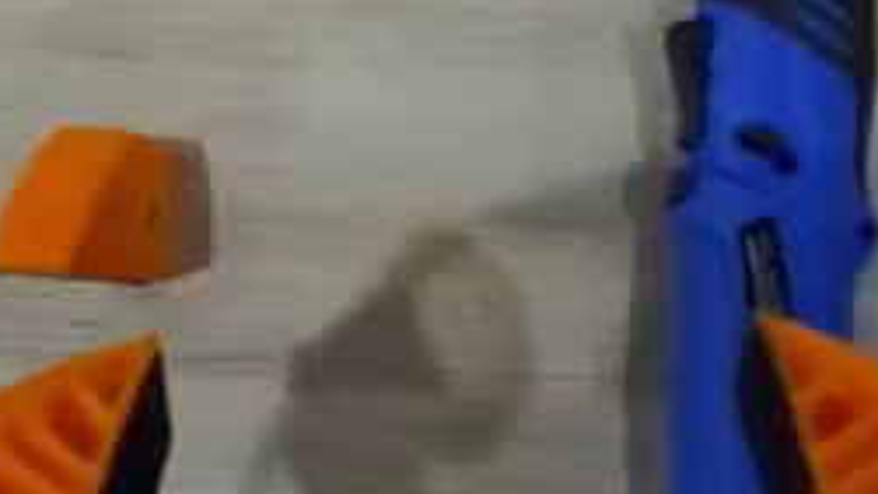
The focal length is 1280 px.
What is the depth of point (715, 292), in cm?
32.9
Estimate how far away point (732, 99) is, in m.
0.332
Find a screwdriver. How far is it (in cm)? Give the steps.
Pixel: (774, 47)
Edge pixels: (675, 245), (877, 243)
Size in pixels = √((877 - 675)² + (245 - 243)²) = 202 px
True size ≈ 5.4 cm
Distance from the camera = focal length × true size / size in pixels = 1280 × 5.4 / 202 = 34.2 cm
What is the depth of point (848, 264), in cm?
33.2
